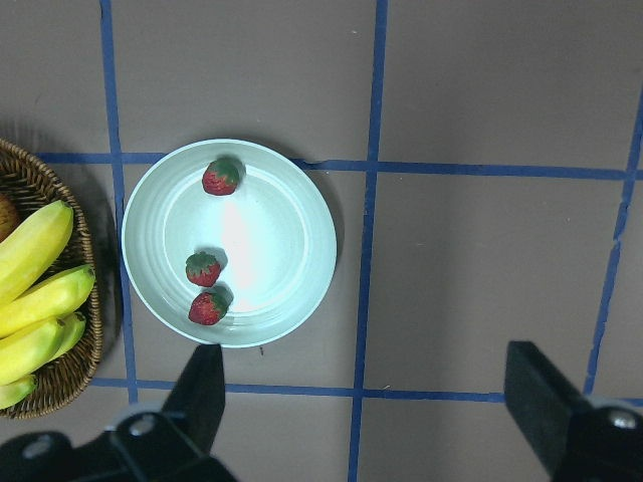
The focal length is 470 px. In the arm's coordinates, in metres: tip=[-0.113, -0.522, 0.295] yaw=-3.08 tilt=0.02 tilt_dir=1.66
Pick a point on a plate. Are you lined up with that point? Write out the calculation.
Plate: pixel (271, 230)
Spot straight below the gripper: (348, 212)
Error right in the picture ≈ -0.073 m
Error up in the picture ≈ -0.016 m
Picture right, in the arm's axes = (cos(yaw), sin(yaw)) = (cos(-3.08), sin(-3.08)) = (-0.998, -0.062)
Picture up, in the arm's axes = (-sin(yaw), cos(yaw)) = (0.062, -0.998)
Move = error right · picture right + error up · picture up = -0.073 · (-0.998, -0.062) + (-0.016) · (0.062, -0.998) = (0.072, 0.020) m
Target = tip + move = (-0.113, -0.522) + (0.072, 0.020) = (-0.041, -0.502) m
Length of the move = √(0.072² + 0.020²) = 0.075 m
Lined up (within 0.02 m)? 0.075 ≥ 0.02, so no
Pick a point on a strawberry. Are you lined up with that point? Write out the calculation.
Strawberry: pixel (208, 308)
Spot straight below the gripper: (348, 212)
Error right in the picture ≈ -0.131 m
Error up in the picture ≈ -0.085 m
Picture right, in the arm's axes = (cos(yaw), sin(yaw)) = (cos(-3.08), sin(-3.08)) = (-0.998, -0.062)
Picture up, in the arm's axes = (-sin(yaw), cos(yaw)) = (0.062, -0.998)
Move = error right · picture right + error up · picture up = -0.131 · (-0.998, -0.062) + (-0.085) · (0.062, -0.998) = (0.125, 0.093) m
Target = tip + move = (-0.113, -0.522) + (0.125, 0.093) = (0.012, -0.429) m
Length of the move = √(0.125² + 0.093²) = 0.156 m
Lined up (within 0.02 m)? 0.156 ≥ 0.02, so no
